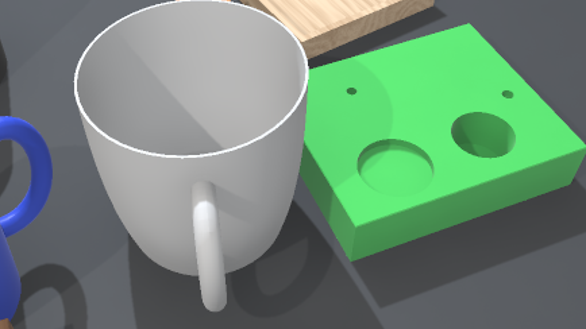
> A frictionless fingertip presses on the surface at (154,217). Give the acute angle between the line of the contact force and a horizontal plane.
approx. 3 degrees
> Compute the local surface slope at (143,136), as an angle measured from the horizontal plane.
approx. 81 degrees
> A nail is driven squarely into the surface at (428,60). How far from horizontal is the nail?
approx. 90 degrees
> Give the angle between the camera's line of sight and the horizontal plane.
approx. 49 degrees
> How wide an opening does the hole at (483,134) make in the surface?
approx. 3 cm
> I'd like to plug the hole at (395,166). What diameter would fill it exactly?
approx. 4 cm
